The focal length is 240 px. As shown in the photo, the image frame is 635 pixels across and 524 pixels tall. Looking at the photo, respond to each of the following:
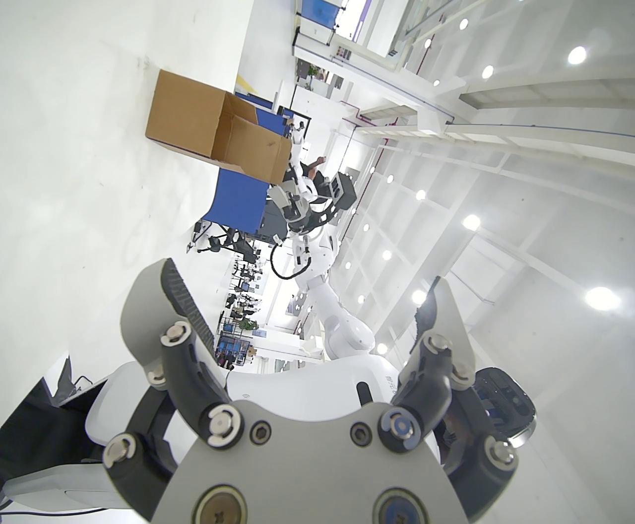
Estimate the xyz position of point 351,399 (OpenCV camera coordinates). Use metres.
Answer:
(0.080, 0.247, 0.444)

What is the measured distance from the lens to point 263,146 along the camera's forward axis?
1.211 ft

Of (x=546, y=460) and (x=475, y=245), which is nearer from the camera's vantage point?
(x=546, y=460)

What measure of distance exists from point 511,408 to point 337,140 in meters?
7.690

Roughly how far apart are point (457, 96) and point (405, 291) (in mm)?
4417

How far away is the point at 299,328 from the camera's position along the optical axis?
7.228m

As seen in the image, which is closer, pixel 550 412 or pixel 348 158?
pixel 550 412

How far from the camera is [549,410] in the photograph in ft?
9.723

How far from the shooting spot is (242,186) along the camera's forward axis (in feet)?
3.953

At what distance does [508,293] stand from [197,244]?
510.7 centimetres

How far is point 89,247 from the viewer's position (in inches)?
9.32

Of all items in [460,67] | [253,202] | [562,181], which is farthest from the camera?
[460,67]

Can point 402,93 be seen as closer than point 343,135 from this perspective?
Yes

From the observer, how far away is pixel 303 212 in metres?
0.449

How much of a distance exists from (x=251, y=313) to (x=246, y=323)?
0.302 meters

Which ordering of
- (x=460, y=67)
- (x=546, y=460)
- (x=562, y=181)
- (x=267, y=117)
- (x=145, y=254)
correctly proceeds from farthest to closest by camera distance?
1. (x=460, y=67)
2. (x=562, y=181)
3. (x=546, y=460)
4. (x=267, y=117)
5. (x=145, y=254)

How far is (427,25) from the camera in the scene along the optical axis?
179.44 inches

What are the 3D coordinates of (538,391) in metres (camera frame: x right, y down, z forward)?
(3.355, 1.793, 3.204)

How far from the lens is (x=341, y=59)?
16.164 feet

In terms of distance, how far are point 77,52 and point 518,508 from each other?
17.760ft

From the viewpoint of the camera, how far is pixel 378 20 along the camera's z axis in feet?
16.386

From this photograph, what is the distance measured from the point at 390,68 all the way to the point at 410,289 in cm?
488.6

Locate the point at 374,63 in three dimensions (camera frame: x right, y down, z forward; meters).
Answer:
(1.407, -4.413, 4.882)
